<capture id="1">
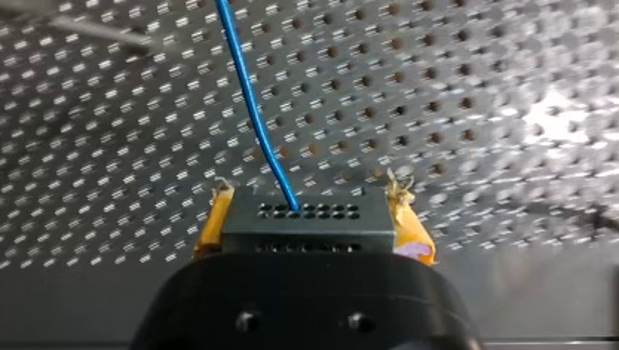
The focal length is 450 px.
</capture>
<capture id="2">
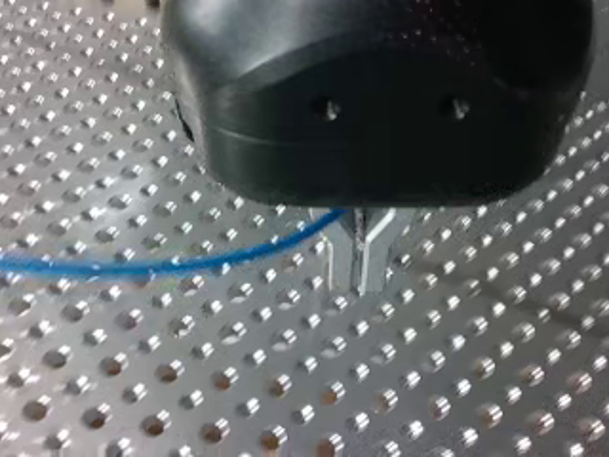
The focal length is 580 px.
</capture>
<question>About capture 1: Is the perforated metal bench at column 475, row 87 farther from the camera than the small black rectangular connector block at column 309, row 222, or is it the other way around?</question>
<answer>Farther: the perforated metal bench</answer>
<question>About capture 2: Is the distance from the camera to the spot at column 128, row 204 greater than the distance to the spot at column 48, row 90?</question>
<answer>no</answer>
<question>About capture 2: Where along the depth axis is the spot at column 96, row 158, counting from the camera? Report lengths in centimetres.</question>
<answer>The depth is 27.7 cm.</answer>
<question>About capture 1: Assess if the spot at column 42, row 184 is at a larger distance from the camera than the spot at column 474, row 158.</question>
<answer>yes</answer>
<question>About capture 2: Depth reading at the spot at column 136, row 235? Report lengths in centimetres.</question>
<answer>The spot at column 136, row 235 sits about 25.0 cm away.</answer>
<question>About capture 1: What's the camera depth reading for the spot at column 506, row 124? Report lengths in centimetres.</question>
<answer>Somewhere near 28.9 cm.</answer>
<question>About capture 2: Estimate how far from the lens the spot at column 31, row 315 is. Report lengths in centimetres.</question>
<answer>Approximately 21.9 cm.</answer>
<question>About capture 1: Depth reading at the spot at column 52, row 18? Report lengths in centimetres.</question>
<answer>Estimated at 32.4 cm.</answer>
